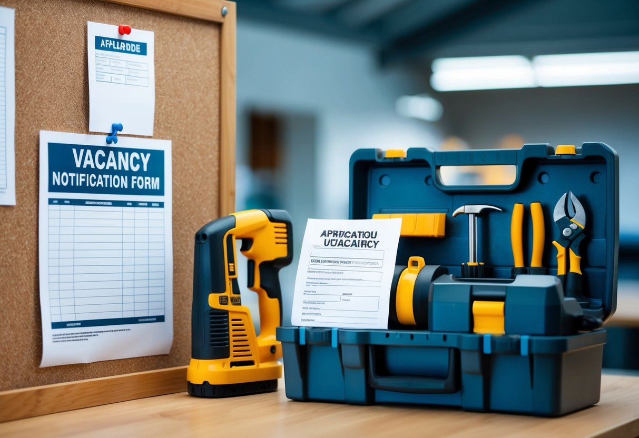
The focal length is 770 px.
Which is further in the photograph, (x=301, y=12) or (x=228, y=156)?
(x=301, y=12)

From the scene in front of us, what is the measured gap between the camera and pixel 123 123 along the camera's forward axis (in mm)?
983

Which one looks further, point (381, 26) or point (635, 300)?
point (381, 26)

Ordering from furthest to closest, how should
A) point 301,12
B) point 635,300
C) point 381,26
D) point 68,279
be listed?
point 381,26, point 301,12, point 635,300, point 68,279

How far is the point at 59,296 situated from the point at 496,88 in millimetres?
6626

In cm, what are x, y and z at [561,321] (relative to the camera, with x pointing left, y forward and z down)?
(-26, 82, 11)

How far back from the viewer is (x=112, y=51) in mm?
978

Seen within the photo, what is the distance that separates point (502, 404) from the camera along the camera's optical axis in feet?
2.80

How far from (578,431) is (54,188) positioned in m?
0.64

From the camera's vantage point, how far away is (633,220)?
5953 millimetres

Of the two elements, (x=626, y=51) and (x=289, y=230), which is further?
(x=626, y=51)

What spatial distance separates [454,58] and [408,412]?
20.5 feet

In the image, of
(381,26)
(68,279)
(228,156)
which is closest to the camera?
(68,279)

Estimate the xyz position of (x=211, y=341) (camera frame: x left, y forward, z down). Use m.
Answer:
(0.13, 0.96, 0.15)

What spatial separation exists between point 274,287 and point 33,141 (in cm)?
37

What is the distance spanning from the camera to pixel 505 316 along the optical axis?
837mm

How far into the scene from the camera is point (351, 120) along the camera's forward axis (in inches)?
250

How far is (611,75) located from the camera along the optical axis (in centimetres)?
641

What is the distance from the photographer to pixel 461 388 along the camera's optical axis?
0.87 metres

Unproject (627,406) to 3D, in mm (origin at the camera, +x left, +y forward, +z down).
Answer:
(-367, 922, 224)

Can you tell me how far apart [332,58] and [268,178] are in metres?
1.28

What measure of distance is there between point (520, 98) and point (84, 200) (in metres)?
6.51

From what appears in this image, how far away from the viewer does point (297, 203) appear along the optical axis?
19.0 feet
